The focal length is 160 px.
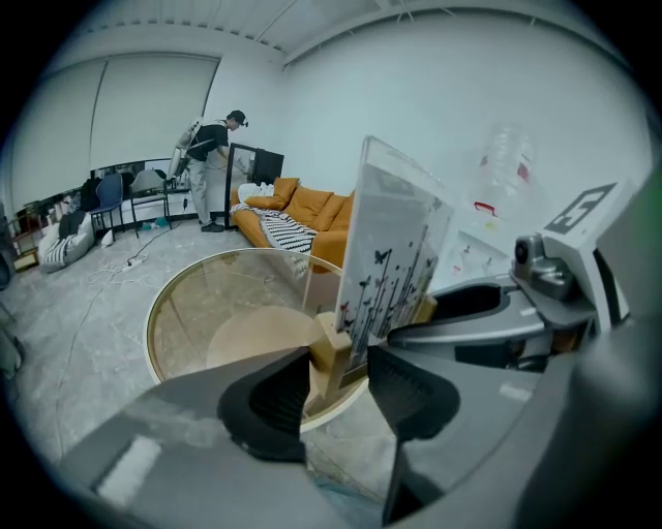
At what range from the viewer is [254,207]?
1398 mm

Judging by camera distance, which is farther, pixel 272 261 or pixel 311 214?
pixel 311 214

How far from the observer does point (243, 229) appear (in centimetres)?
130.4

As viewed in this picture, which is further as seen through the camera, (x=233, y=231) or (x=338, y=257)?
(x=233, y=231)

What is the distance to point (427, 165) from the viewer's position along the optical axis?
0.76m

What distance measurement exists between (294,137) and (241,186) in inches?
33.01

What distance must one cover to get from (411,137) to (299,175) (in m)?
1.19

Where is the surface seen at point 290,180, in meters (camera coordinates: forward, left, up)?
(1.547, 0.478, 0.948)

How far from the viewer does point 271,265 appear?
0.61m

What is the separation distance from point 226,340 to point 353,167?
133.9cm

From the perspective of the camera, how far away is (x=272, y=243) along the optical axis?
87.7 cm

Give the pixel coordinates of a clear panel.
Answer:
(393,249)

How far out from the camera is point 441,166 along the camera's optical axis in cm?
71.5

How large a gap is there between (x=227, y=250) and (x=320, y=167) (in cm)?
117.1

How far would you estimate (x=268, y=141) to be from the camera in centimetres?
182.3

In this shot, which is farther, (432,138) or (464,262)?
(432,138)

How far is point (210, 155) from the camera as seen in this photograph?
135.9cm

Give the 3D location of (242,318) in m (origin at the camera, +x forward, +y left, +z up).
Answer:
(0.559, 0.367, -0.210)
